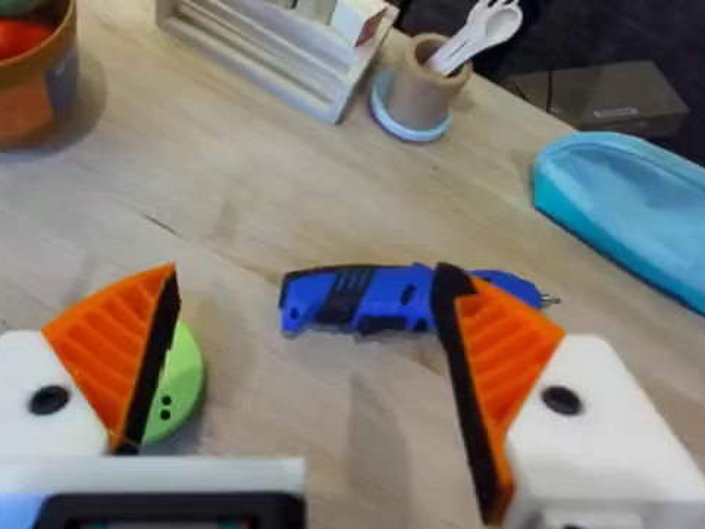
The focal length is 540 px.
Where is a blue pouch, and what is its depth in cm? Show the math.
Position in the image: (651, 207)
Opposite edges: (626, 266), (689, 161)
Size in the image = √((689 - 626)² + (266 - 161)²) = 122 px
True size ≈ 10.1 cm
Distance from the camera = focal length × true size / size in the image = 540 × 10.1 / 122 = 44.7 cm
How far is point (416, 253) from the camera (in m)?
0.44
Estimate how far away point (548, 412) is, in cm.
11.6
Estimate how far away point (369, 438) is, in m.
0.37
